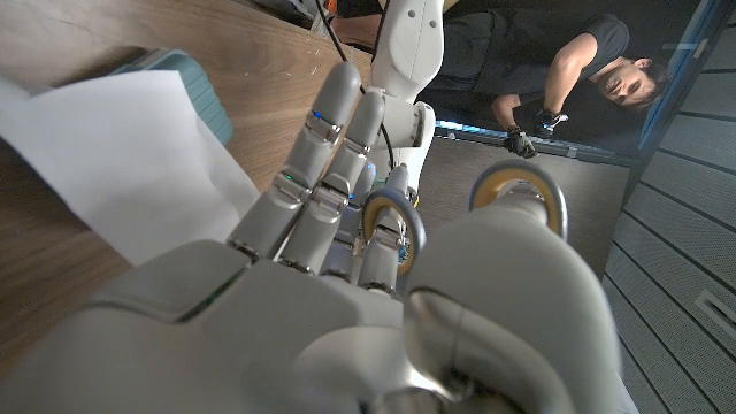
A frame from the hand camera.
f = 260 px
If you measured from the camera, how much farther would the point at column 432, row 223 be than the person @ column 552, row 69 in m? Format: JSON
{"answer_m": 0.91}
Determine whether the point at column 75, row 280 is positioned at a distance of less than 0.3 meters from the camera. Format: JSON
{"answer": true}
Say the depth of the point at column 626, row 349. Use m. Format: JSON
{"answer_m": 1.53}
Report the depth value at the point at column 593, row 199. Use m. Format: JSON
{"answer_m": 1.83}
